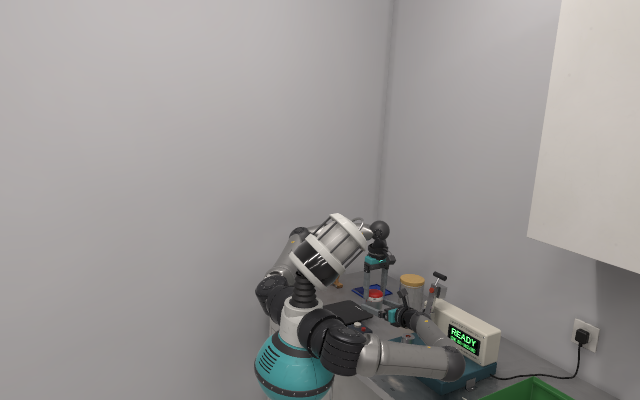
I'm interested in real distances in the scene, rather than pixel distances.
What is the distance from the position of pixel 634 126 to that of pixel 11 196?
1782 mm

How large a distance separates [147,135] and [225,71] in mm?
378

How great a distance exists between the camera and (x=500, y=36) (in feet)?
6.05

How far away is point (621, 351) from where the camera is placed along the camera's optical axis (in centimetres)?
157.5

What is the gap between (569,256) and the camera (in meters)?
1.69

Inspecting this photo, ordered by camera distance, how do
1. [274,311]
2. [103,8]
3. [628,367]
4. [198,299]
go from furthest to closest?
[198,299] → [103,8] → [628,367] → [274,311]

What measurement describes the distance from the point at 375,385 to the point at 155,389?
0.99m

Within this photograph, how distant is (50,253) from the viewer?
177.4 centimetres

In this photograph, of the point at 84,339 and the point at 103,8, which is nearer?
the point at 103,8

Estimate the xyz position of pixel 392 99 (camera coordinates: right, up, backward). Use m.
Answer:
(0.329, 0.457, -2.361)

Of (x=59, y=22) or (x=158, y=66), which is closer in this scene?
(x=59, y=22)

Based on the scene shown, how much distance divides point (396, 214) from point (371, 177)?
0.695 ft

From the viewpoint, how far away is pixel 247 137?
2069 millimetres

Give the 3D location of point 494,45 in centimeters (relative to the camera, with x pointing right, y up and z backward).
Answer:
(62.8, 55.6, -186.9)

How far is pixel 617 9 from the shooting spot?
1182 mm

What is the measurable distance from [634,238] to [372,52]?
141.8cm

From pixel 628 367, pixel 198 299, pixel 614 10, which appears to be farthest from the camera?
pixel 198 299

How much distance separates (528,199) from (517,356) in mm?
548

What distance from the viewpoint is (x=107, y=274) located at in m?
1.89

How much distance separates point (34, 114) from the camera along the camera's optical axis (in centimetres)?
165.6

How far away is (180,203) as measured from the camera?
1981 millimetres

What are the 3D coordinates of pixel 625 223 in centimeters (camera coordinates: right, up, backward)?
(71.0, -5.5, -120.8)
